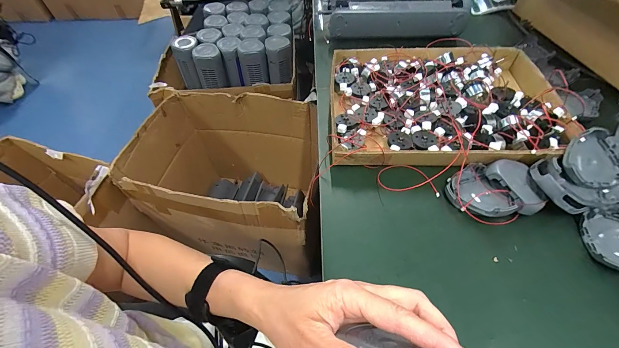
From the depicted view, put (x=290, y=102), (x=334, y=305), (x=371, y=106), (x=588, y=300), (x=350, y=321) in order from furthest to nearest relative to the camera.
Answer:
(x=290, y=102) > (x=371, y=106) > (x=588, y=300) > (x=350, y=321) > (x=334, y=305)

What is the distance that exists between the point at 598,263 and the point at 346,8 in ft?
2.014

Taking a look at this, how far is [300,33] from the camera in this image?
119.4cm

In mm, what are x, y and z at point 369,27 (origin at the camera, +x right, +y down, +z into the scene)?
(135, -332, 626)

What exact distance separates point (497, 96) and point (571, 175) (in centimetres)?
18.0

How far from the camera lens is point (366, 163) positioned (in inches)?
17.08

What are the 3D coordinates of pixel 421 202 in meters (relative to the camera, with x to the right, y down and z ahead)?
(0.164, 0.042, 0.404)

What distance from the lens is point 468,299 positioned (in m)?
0.337

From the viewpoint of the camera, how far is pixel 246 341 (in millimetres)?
301

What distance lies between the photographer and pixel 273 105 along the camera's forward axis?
0.906m

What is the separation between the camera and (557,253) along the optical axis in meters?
0.359

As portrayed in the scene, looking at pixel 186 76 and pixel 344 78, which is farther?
pixel 186 76

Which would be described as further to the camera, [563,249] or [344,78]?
[344,78]

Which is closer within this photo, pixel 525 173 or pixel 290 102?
pixel 525 173

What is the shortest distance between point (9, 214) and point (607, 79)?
0.900m

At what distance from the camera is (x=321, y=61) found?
611 millimetres

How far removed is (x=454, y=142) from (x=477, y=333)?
0.848 ft

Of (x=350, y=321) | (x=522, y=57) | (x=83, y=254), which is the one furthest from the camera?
(x=522, y=57)

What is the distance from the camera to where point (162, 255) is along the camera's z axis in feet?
1.013

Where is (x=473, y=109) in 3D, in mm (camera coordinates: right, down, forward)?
(276, -109, 466)

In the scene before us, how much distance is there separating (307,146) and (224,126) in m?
0.319

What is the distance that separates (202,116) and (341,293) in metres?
0.940

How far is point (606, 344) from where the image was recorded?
0.989 ft
